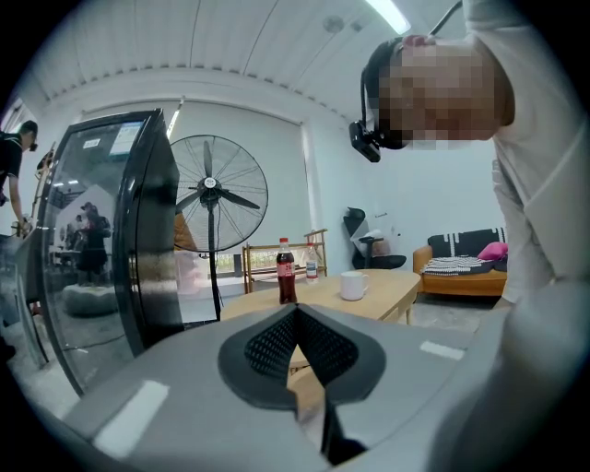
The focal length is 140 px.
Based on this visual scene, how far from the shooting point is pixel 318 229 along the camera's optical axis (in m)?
1.66

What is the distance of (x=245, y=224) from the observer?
2.735 ft

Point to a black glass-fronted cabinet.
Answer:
(138, 230)

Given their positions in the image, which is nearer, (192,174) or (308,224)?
(192,174)

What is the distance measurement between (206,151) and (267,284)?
104.2cm

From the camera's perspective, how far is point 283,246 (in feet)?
1.50

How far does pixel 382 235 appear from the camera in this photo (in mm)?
1390

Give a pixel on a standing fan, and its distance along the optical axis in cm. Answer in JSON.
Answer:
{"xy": [210, 188], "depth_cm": 68.4}

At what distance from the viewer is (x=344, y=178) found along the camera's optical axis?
187.3 cm

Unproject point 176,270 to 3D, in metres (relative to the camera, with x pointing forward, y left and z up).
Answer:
(0.737, 0.778, -0.228)

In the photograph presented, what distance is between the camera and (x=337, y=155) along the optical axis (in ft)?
6.18

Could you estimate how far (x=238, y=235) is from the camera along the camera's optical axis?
31.55 inches

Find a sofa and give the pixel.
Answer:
(461, 272)

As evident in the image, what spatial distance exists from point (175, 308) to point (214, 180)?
0.66 m

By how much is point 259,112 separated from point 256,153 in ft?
2.43

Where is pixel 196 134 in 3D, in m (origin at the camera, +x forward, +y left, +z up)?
(1.135, 1.080, 1.117)

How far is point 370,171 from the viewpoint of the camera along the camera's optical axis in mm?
2022

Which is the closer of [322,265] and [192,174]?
[192,174]

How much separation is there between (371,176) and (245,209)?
6.911 feet

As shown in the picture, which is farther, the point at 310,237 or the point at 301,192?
the point at 301,192
